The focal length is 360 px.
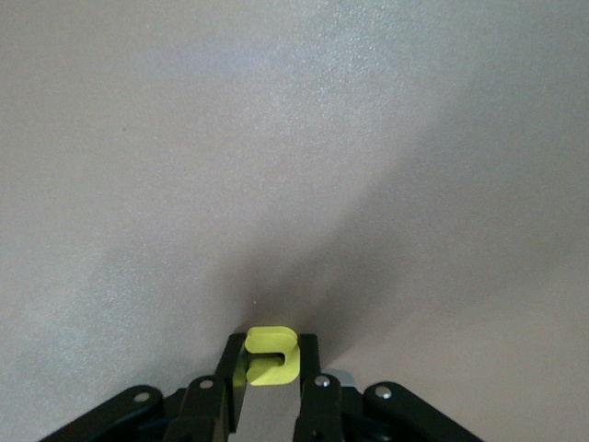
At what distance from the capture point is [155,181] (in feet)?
0.491

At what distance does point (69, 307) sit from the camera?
0.153 meters

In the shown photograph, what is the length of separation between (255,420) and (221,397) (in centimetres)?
6.3

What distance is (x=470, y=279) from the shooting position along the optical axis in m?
0.159

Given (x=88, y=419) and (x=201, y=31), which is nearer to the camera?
(x=88, y=419)

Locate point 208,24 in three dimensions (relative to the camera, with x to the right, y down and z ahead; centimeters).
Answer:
(-3.6, -8.1, 14.4)

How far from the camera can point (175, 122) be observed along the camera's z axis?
0.148m

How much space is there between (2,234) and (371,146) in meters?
0.161

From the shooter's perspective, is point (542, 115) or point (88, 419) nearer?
point (88, 419)

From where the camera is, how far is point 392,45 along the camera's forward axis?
0.148 metres

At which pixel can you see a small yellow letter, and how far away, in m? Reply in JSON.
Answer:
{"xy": [290, 360], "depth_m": 0.153}

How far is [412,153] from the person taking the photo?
0.153m

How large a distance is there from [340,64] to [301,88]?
0.75 inches

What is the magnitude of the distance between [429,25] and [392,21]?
0.62 inches

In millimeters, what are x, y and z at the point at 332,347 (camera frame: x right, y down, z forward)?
(16, 56, 160)

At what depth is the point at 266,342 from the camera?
0.152 metres

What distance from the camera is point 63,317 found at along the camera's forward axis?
6.05 inches
